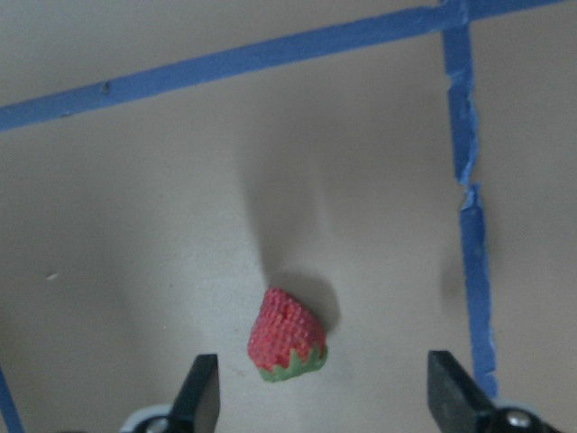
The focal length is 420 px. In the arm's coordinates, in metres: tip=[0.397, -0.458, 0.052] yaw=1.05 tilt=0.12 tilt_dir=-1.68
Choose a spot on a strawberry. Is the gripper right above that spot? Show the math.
Strawberry: pixel (287, 343)
Where the gripper would land: (326, 315)
Error right in the image ≈ -0.018 m
Error up in the image ≈ -0.007 m
Image right, in the arm's axes = (cos(yaw), sin(yaw)) = (cos(1.05), sin(1.05)) = (0.498, 0.867)
Image up, in the arm's axes = (-sin(yaw), cos(yaw)) = (-0.867, 0.498)
Move = error right × image right + error up × image up = -0.018 × (0.498, 0.867) + (-0.007) × (-0.867, 0.498) = (-0.003, -0.019) m
Target = tip + move = (0.397, -0.458) + (-0.003, -0.019) = (0.394, -0.477) m
Length of the move = √((-0.003)² + (-0.019)²) = 0.019 m
Lined up (within 0.02 m)? 0.019 < 0.02, so yes
